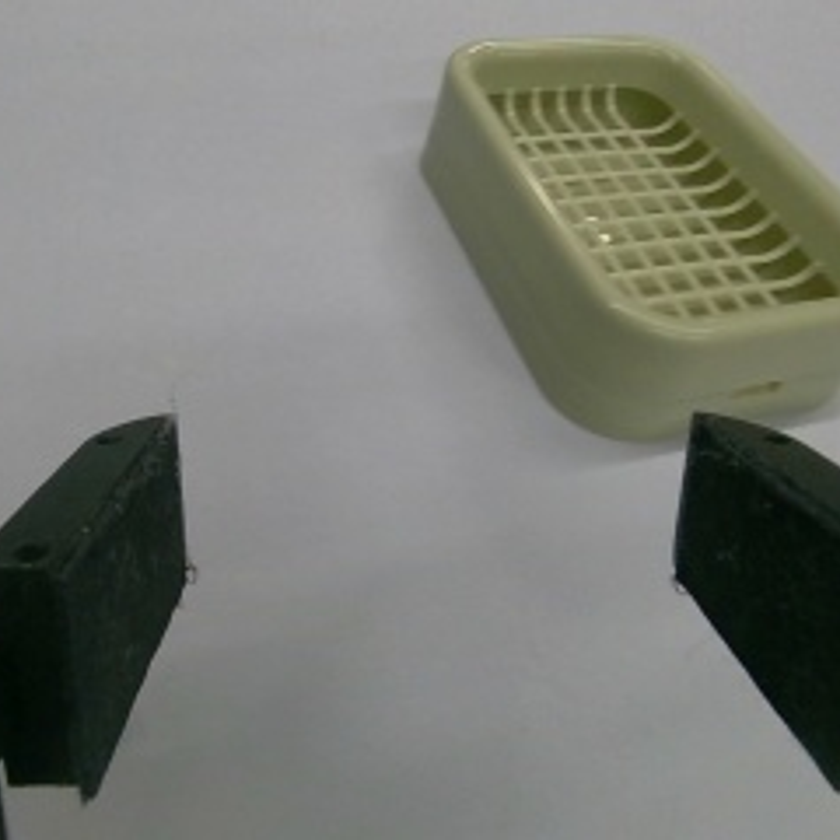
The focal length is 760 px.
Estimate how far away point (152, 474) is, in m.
0.09
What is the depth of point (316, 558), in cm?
15.3
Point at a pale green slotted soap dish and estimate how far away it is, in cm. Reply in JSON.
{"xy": [694, 281], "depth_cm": 19.2}
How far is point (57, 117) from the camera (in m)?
0.23
